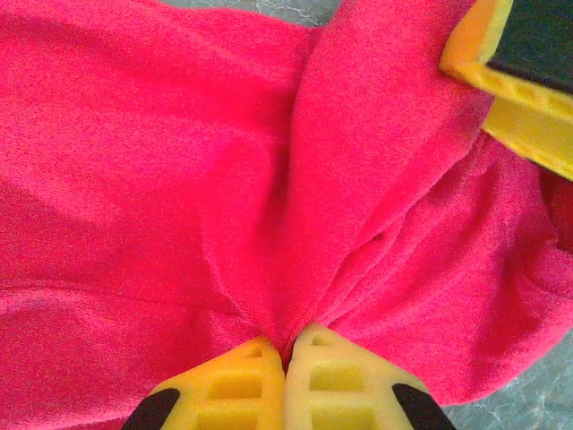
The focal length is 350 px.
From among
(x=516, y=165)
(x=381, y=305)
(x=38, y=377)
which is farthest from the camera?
(x=516, y=165)

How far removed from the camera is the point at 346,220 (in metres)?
0.121

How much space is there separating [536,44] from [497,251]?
132 mm

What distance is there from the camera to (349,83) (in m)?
0.130

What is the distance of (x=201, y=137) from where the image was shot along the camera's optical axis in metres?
0.139

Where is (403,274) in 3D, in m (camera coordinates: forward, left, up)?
(0.175, -0.060, -0.029)

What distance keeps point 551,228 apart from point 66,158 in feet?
0.788

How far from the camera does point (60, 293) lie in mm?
127

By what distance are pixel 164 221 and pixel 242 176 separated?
1.40 inches

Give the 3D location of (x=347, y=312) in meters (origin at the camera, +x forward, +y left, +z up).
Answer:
(0.162, -0.030, -0.044)

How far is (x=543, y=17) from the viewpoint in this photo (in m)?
0.097

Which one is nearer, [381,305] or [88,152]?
[88,152]

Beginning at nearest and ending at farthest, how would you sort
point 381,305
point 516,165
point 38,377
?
point 38,377, point 381,305, point 516,165

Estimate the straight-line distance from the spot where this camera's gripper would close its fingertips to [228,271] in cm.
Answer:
4.6

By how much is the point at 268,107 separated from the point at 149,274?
0.271 ft

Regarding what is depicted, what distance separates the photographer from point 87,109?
128 mm

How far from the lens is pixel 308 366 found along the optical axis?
71 mm

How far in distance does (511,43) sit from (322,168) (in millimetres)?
67

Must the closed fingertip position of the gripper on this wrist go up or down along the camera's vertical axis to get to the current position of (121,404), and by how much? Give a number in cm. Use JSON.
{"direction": "down", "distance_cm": 3.6}

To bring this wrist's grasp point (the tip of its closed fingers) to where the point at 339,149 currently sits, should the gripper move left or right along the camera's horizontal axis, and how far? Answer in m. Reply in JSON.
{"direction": "right", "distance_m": 0.020}

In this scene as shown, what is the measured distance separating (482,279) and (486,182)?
0.179 ft

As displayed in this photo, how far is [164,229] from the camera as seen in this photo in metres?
0.139

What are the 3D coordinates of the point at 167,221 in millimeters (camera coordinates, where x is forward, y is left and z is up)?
(139, 45, -2)

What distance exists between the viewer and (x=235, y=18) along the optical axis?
140mm

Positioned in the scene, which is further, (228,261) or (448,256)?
(448,256)

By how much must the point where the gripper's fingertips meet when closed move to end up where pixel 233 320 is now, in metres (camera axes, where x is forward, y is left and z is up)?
(0.048, 0.021, -0.007)

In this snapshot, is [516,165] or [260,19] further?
[516,165]
